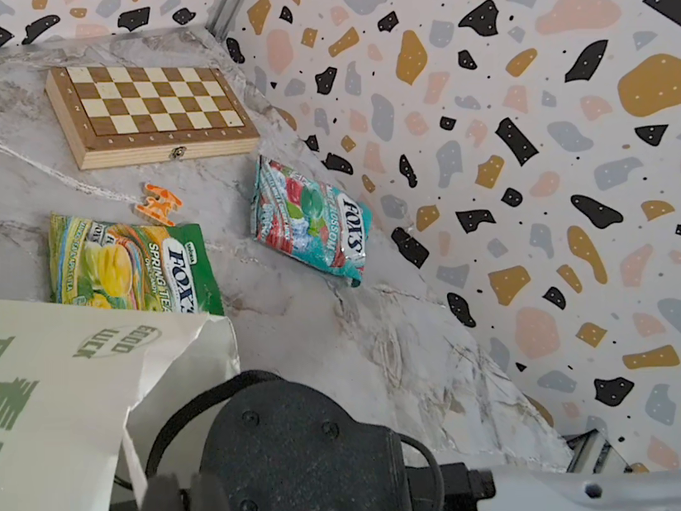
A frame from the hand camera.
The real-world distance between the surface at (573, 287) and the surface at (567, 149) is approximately 0.15 m.
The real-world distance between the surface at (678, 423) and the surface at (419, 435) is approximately 0.31 m.
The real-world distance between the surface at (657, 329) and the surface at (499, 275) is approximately 0.16 m.
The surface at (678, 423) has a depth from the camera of 0.75 m.
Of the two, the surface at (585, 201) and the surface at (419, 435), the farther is the surface at (585, 201).
